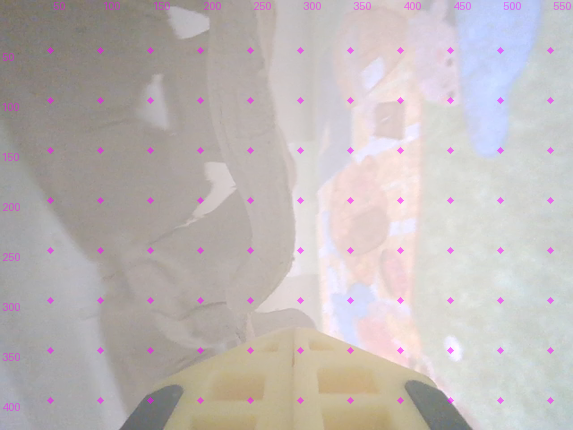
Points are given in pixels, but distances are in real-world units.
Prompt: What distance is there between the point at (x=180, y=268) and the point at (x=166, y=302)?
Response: 0.012 m.

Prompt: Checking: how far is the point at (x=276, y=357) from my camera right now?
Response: 0.074 m.

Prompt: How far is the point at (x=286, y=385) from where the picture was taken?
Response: 0.063 m.

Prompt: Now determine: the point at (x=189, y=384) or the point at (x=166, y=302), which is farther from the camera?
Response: The point at (x=166, y=302).

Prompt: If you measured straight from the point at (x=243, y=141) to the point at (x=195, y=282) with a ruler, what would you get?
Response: 0.057 m.

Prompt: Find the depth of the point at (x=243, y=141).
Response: 0.080 m.

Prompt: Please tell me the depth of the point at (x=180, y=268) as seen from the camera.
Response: 0.116 m.

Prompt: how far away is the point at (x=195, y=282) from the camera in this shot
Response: 0.116 m.

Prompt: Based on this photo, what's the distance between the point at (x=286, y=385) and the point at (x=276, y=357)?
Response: 0.011 m.

